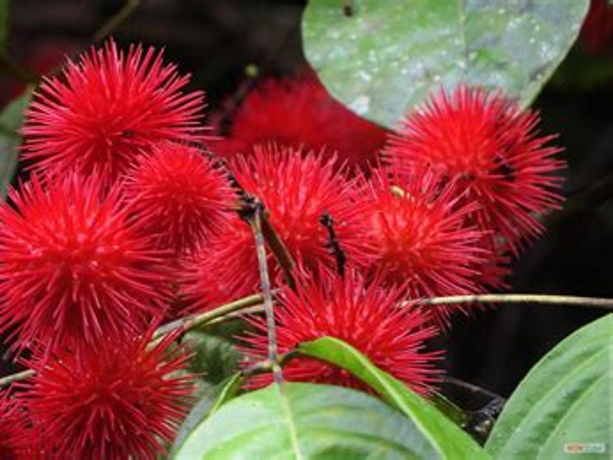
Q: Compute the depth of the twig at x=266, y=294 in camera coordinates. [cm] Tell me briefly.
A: About 43.8 centimetres.
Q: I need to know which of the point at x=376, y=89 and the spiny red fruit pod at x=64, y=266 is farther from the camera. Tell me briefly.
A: My answer is the point at x=376, y=89.
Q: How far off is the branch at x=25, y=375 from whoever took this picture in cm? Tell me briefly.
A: The depth is 46.9 centimetres.
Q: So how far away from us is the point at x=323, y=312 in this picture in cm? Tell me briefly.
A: Around 44.7 centimetres.
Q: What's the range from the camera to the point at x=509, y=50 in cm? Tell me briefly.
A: I'd estimate 55.0 centimetres.
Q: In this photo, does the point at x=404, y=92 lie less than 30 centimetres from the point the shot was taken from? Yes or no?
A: No.
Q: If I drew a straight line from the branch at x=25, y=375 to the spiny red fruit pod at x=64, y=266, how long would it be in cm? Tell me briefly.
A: That's roughly 4.0 centimetres.
